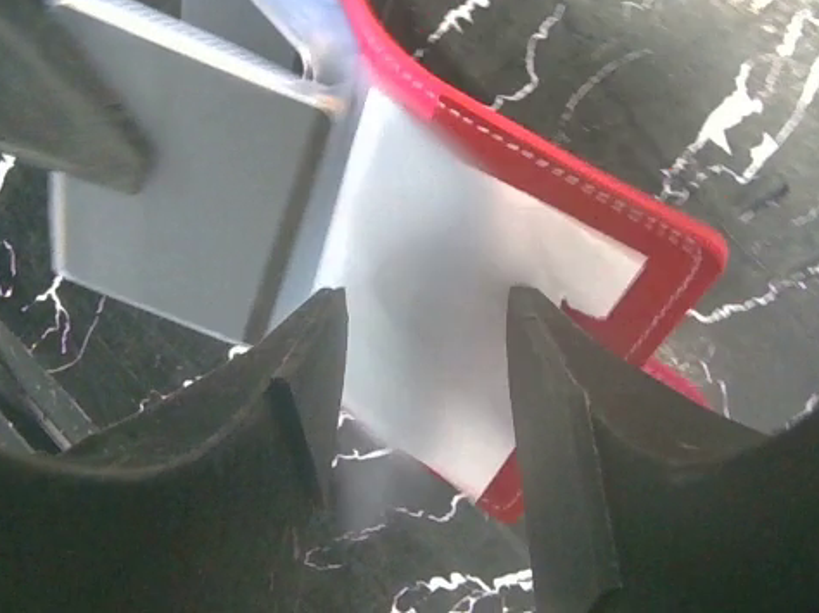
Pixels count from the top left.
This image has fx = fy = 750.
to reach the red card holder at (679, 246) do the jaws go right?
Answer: yes
